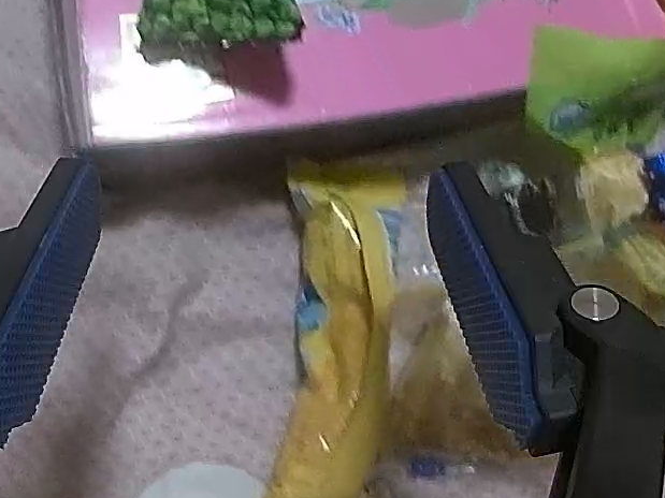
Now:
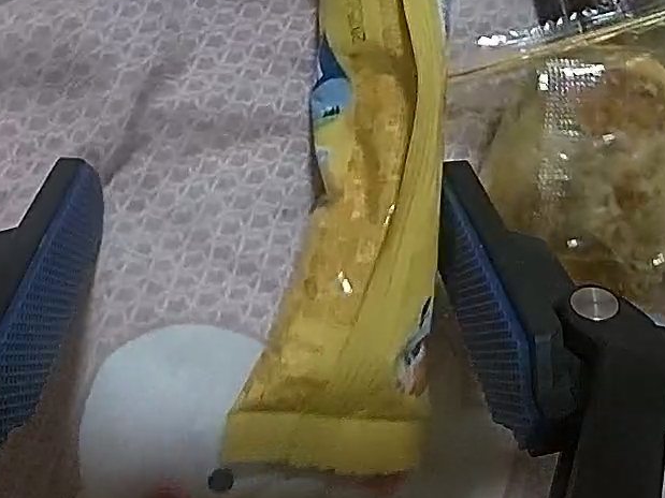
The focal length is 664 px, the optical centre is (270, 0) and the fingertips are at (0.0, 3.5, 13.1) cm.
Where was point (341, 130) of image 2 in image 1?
[319, 339]
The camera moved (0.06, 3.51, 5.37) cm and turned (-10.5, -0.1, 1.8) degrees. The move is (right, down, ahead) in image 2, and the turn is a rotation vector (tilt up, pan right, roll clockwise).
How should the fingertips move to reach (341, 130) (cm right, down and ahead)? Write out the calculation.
In image 1: (319, 339)
Lens distortion: too large to triangulate
Estimated depth ~ 11.6 cm
Right of the camera = (x - centre x) * depth / focal length = (341 - 270) * 11.6 / 664 = 1.2 cm
Down from the camera = (y - centre y) * depth / focal length = (130 - 0) * 11.6 / 664 = 2.3 cm
Offset = (right, down, depth) - fingertips = (1.2, 2.3, 11.6) - (0.0, 3.5, 13.1) = (1.2, -1.2, -1.5) cm
If I closed now, would that point be between the fingertips? maybe
